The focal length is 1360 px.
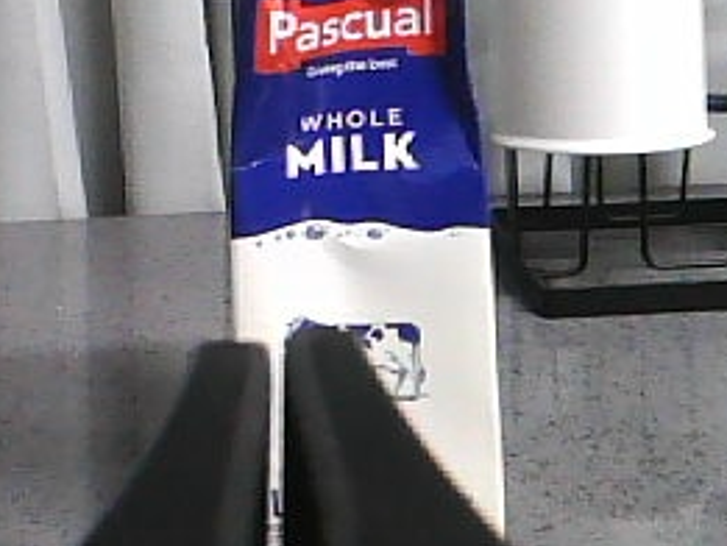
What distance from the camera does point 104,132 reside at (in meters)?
0.802

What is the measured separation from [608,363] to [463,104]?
0.735 feet

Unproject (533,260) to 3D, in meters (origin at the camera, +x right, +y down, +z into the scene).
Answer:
(0.080, -0.006, 0.657)

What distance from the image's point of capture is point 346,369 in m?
0.111

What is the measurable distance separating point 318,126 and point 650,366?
0.243 meters

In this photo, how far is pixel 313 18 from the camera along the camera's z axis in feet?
1.150

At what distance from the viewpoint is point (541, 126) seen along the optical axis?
1.895 feet

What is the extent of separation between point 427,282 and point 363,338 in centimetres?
2.4

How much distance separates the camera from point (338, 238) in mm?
373

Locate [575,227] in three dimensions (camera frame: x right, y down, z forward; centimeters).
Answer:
(11.0, -2.4, 71.7)

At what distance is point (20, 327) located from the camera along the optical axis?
61.8 cm

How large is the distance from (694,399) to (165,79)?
37.1 centimetres

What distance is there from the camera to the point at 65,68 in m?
0.768

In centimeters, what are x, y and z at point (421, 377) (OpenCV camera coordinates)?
(1.6, 2.8, 38.6)

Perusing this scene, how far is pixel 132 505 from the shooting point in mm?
89

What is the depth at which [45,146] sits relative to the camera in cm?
77.2

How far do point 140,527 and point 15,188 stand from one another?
72.3cm

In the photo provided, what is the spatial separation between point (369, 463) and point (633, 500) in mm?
376
